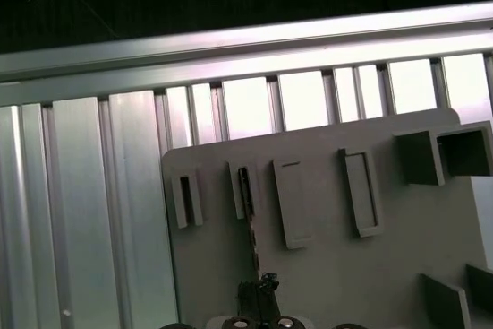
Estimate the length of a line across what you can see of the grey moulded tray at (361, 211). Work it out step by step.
Physical span ≈ 21.1 cm
Edges: (173, 269), (480, 232)
Span in the image = √((480 - 173)² + (269 - 232)²) = 309 px
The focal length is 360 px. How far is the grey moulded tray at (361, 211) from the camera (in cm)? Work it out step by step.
Distance = focal length · physical span / span in the image = 360 · 21.1 / 309 = 24.6 cm
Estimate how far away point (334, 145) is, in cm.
24.1
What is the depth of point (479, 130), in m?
0.208
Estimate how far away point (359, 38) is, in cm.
25.3
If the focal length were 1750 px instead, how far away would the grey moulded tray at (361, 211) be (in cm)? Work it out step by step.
Distance = focal length · physical span / span in the image = 1750 · 21.1 / 309 = 119.5 cm
